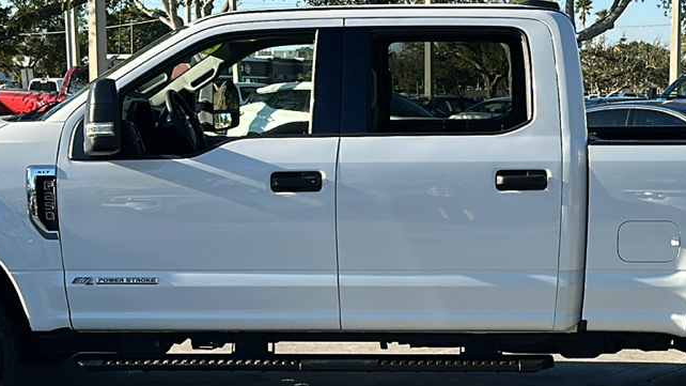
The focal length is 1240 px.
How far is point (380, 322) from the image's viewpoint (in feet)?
18.7

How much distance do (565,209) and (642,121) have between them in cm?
1201

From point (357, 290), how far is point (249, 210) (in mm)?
612

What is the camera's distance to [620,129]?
263 inches

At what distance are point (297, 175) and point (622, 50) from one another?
61.1m

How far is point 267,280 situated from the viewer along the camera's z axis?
5.72 meters

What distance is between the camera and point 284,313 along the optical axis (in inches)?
225

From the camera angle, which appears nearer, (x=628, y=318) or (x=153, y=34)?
(x=628, y=318)

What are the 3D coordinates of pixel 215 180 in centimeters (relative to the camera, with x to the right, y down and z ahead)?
(-58, -6, 570)

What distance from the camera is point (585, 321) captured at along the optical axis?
561cm

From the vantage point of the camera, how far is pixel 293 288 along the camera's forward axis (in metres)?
5.70

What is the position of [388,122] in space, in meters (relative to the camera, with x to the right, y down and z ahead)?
(0.21, -0.33, 5.73)

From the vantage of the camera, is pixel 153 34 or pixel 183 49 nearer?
pixel 183 49

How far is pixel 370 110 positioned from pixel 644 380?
2.67 m

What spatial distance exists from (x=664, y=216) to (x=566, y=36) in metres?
0.97

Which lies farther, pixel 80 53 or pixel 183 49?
pixel 80 53

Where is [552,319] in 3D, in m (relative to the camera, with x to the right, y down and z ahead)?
(0.96, 0.58, 5.60)

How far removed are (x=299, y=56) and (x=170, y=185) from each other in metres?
0.86

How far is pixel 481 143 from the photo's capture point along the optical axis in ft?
18.3

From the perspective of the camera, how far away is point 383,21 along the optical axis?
19.1 ft

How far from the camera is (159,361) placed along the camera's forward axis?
19.1ft
